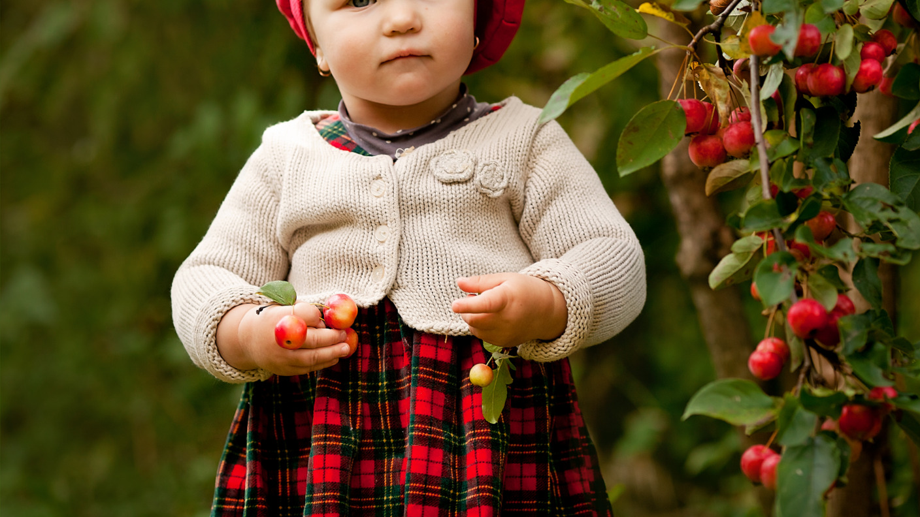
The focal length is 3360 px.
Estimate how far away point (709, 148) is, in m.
2.259
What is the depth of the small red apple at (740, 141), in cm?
222.9
